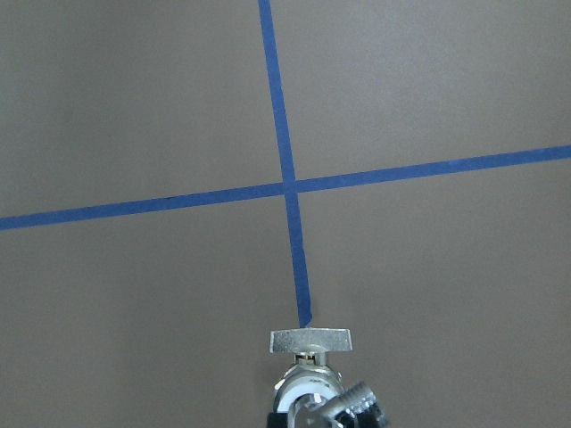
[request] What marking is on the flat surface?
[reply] Two blue lines cross each other on it.
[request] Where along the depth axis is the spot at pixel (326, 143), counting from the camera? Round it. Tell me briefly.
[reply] Looks like 32 centimeters.
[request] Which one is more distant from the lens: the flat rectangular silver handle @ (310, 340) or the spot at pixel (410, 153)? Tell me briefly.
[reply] The spot at pixel (410, 153) is further.
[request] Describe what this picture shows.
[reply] A shiny silver metal device pokes in from the bottom edge over a plain grey surface with crossing blue lines.
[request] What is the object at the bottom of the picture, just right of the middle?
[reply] A shiny metal fitting or gripper part
